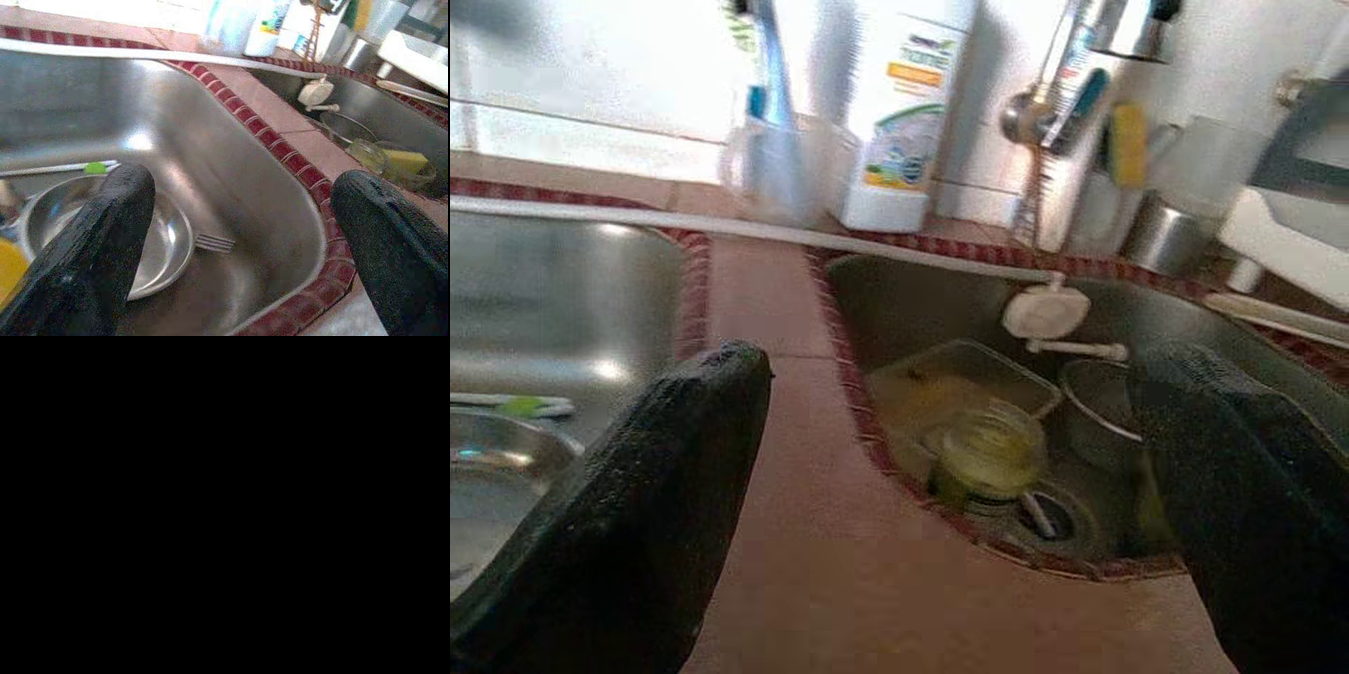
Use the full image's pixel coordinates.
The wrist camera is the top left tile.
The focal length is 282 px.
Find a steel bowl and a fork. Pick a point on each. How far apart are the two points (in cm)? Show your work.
Steel bowl: at (164, 242), depth ≈ 31.7 cm
Fork: at (213, 242), depth ≈ 32.5 cm
Offset across the image ≈ 5.5 cm
Depth offset = 32.5 - 31.7 = 0.8 cm
Total distance = √(offset across the image² + depth offset²) = √(5.5² + 0.8²) = 5.6 cm
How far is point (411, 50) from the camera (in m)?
0.620
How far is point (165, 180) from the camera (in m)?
0.380
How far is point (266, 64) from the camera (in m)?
0.423
